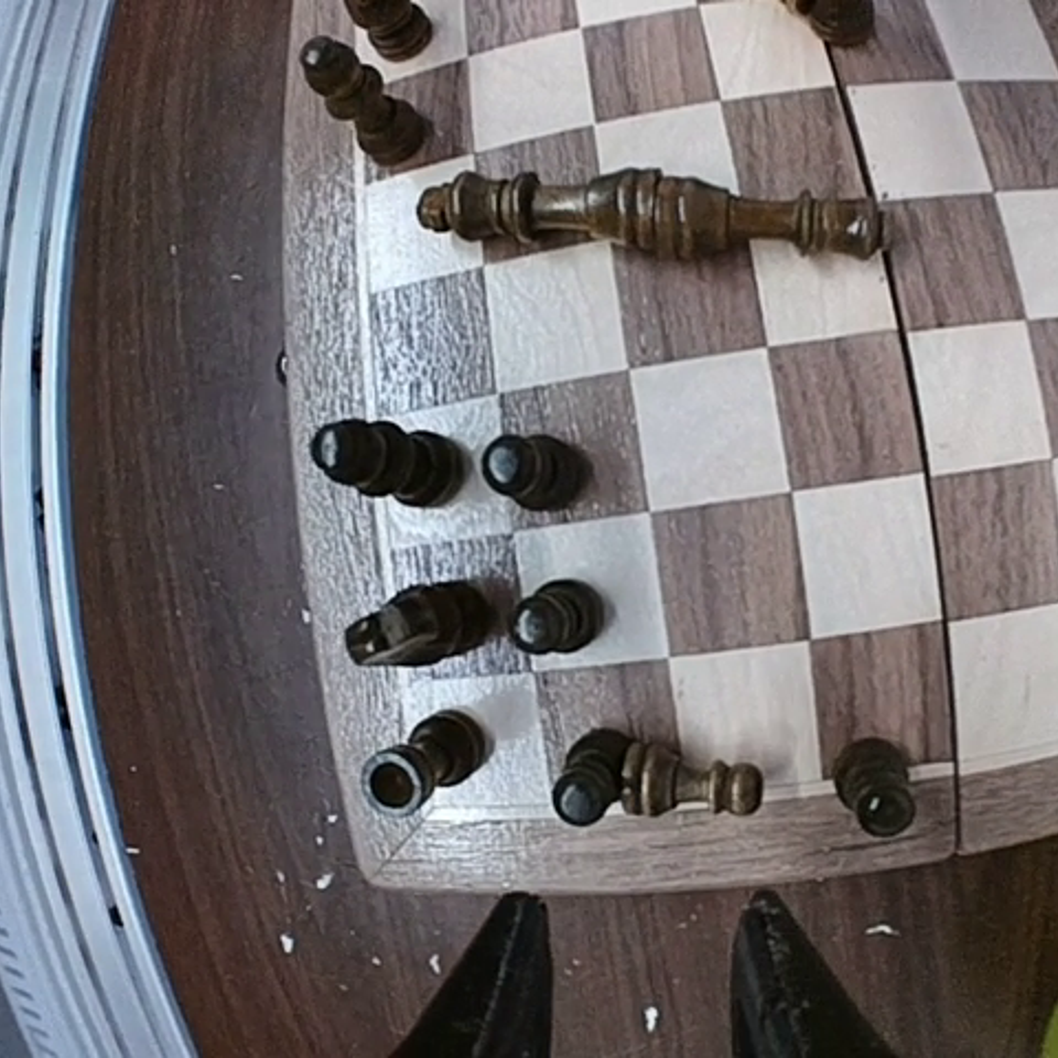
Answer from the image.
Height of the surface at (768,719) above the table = 2.6 cm.
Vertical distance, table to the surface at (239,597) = 0.0 cm.
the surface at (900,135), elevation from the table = 2.6 cm.
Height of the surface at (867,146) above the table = 2.6 cm.
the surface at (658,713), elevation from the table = 2.5 cm.
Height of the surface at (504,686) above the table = 2.5 cm.
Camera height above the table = 18.0 cm.
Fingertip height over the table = 8.8 cm.
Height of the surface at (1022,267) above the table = 2.6 cm.
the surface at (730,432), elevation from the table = 2.6 cm.
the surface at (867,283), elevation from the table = 2.6 cm.
